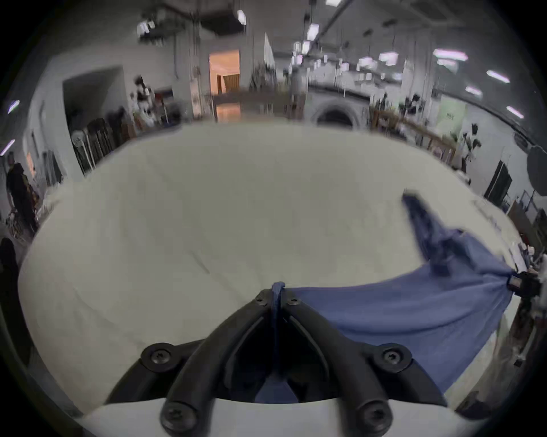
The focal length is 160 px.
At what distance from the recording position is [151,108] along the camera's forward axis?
2251mm

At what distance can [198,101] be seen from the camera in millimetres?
4409

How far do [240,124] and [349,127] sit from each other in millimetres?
1090

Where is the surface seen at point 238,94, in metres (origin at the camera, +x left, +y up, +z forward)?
(0.310, 1.107, 1.137)

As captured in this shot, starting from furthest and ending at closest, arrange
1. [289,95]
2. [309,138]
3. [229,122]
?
[289,95] > [229,122] > [309,138]

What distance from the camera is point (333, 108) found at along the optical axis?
113.3 cm

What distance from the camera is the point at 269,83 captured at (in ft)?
3.808

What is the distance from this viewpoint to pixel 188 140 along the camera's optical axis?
0.524 meters

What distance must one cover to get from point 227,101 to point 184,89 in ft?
16.008

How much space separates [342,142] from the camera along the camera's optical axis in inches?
22.99

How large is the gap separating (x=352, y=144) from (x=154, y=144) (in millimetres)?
837

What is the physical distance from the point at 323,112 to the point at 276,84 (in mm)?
529

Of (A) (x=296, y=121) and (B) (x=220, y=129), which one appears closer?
(B) (x=220, y=129)

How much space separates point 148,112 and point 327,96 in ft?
11.434

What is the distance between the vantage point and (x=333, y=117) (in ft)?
3.963

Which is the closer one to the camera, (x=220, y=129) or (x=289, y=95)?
(x=220, y=129)

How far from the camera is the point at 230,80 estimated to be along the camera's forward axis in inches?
171.73

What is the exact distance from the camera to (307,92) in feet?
3.472

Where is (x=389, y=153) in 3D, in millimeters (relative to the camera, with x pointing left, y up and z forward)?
(-536, 303, 586)

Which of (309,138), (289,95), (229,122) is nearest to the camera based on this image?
(309,138)

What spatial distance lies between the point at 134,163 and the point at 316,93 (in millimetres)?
1358

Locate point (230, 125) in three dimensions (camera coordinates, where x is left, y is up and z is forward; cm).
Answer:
(21.5, 46.0, 69.8)
